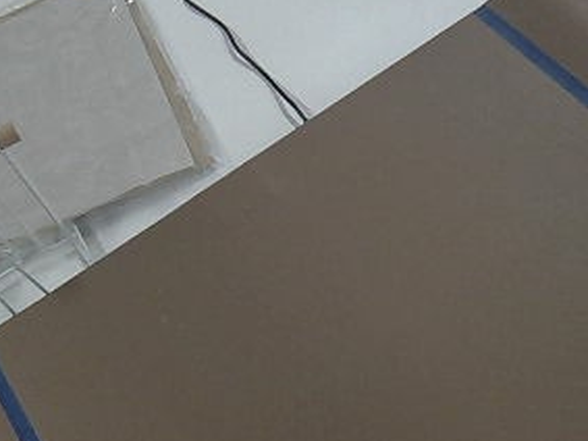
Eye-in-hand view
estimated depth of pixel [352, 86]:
79.9 cm
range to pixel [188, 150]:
78.6 cm
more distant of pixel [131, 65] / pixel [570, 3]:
pixel [131, 65]
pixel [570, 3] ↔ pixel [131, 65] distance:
37.8 cm
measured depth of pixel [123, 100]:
83.3 cm
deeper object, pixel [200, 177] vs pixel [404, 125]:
pixel [200, 177]
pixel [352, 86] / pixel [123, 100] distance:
19.5 cm
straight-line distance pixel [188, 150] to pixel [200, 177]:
2.7 cm
